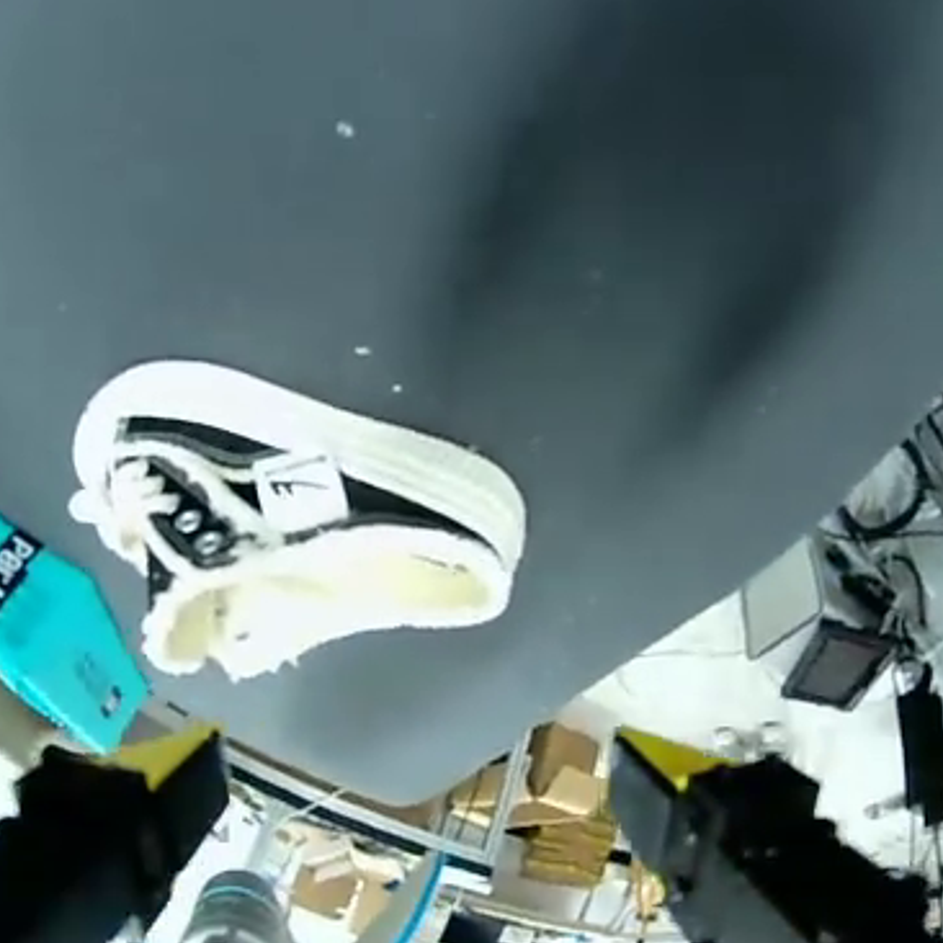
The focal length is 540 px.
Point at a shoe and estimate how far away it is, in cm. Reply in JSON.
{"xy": [300, 547], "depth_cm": 20.6}
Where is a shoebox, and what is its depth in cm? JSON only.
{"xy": [42, 629], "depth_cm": 48.9}
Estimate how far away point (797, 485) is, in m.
0.188
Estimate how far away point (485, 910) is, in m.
2.341
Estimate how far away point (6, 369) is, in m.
0.327
